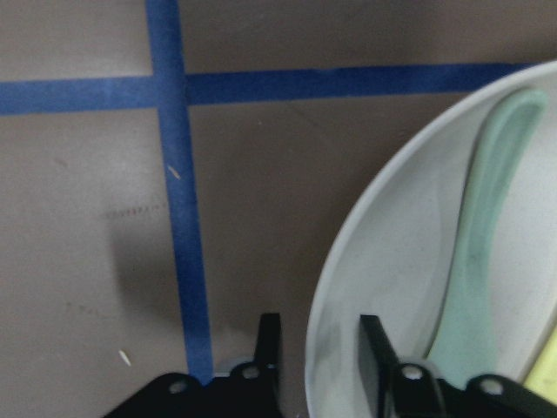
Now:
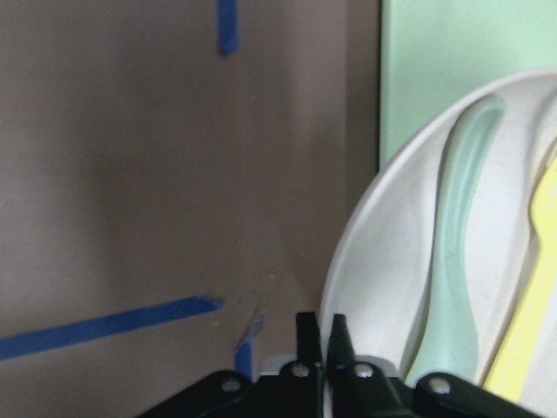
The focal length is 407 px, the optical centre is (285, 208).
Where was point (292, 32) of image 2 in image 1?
out of view
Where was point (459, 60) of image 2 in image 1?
out of view
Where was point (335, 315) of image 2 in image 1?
on the gripper
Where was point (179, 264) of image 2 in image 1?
out of view
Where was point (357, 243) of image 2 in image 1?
moved
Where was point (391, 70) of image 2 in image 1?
out of view
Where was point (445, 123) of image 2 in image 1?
moved
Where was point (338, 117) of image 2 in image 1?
out of view
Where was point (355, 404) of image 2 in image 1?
on the gripper
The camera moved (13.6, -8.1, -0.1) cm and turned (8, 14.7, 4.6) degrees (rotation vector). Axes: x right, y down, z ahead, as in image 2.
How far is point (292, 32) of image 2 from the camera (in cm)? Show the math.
Match in image 1: out of view, so can't triangulate
Estimated depth ≈ 21.3 cm
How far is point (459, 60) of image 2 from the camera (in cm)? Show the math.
Match in image 1: out of view, so can't triangulate
Estimated depth ≈ 26.7 cm
